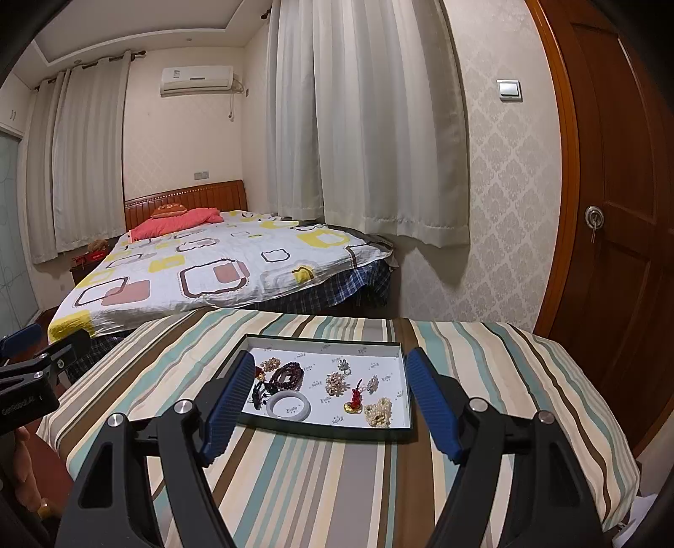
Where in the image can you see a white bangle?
(290, 406)

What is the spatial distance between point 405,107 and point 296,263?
78.6cm

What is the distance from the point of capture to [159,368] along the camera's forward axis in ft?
1.500

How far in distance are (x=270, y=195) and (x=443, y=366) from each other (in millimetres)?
1860

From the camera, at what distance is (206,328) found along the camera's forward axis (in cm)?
61.9

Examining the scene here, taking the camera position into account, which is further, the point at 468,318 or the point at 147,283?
the point at 468,318

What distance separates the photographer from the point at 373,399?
40.1 cm

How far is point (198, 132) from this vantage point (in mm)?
2194

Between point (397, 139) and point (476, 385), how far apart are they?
3.116ft

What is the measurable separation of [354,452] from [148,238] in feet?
7.441

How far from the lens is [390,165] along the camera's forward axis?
98.1cm

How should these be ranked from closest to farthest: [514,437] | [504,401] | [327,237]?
[514,437] → [504,401] → [327,237]

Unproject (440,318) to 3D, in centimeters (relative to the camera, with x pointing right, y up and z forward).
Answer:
(49.1, -13.2, 106.8)

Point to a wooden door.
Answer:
[624,211]

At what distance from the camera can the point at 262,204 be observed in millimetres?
2458

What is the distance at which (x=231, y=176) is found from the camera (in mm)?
2611

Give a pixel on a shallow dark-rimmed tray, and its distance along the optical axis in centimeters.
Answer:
(324,434), 32.6 centimeters

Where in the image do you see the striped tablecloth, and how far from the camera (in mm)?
(320, 485), 259 mm

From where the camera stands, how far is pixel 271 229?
1525 millimetres

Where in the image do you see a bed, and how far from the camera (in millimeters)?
[219,266], 946 millimeters

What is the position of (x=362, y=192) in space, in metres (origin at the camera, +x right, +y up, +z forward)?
(0.145, 0.429, 1.086)

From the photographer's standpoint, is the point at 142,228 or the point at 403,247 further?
the point at 142,228
